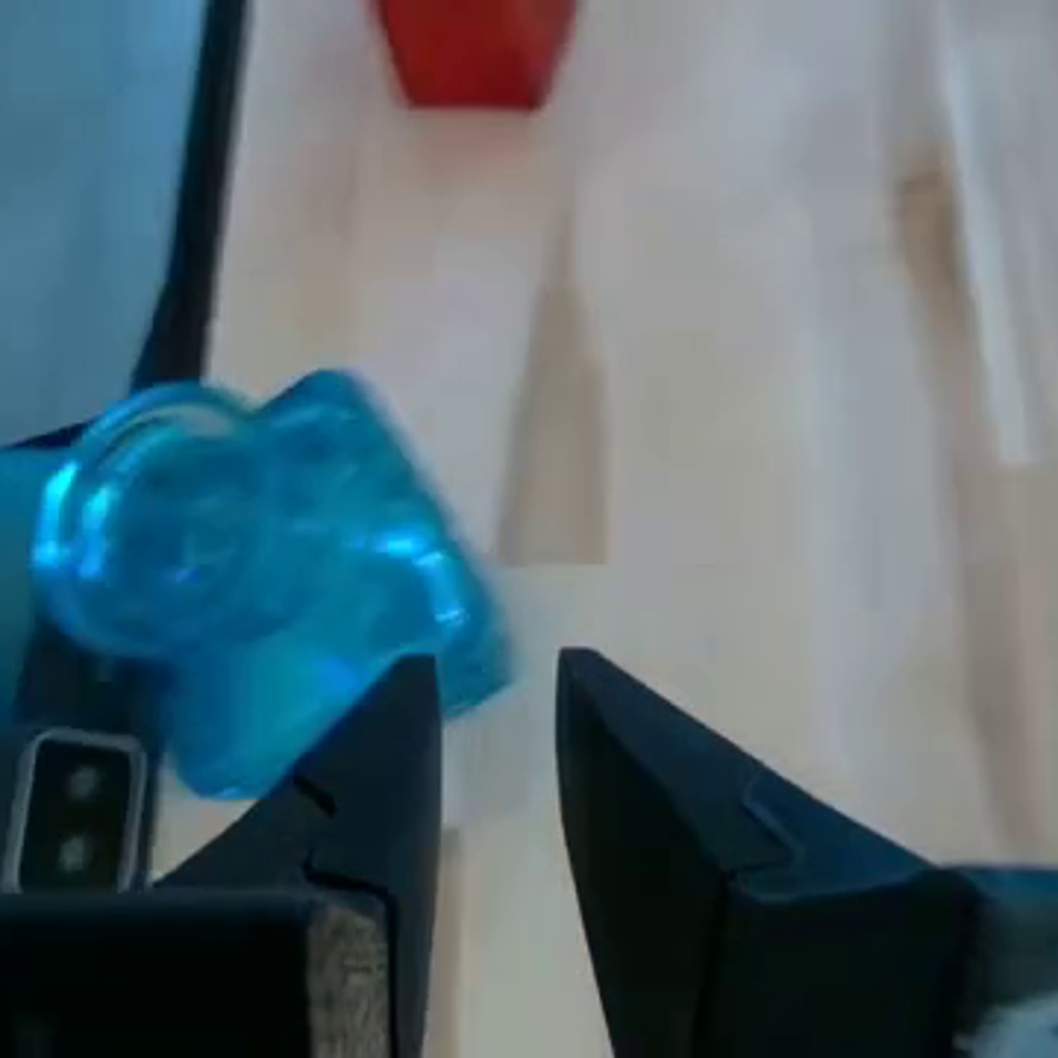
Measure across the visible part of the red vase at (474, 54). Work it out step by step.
Physical size: about 5.3 cm
Opposite edges: (392, 54), (559, 54)
Size in the image = 559 - 392 = 167 px
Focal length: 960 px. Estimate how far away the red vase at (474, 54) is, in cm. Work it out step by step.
Depth = focal length * physical size / size in the image = 960 * 5.3 / 167 = 30.5 cm
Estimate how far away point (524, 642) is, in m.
0.258
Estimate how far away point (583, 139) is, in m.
0.298
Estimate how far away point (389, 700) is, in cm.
9.0
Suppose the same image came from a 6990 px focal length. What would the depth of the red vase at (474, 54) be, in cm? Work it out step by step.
Depth = focal length * physical size / size in the image = 6990 * 5.3 / 167 = 221.8 cm
